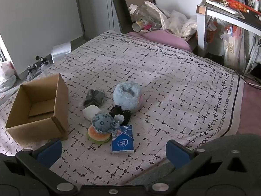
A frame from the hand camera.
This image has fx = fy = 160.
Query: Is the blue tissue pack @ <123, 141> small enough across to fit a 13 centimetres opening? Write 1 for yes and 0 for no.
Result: 1
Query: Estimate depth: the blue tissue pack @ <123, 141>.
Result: 37.4 centimetres
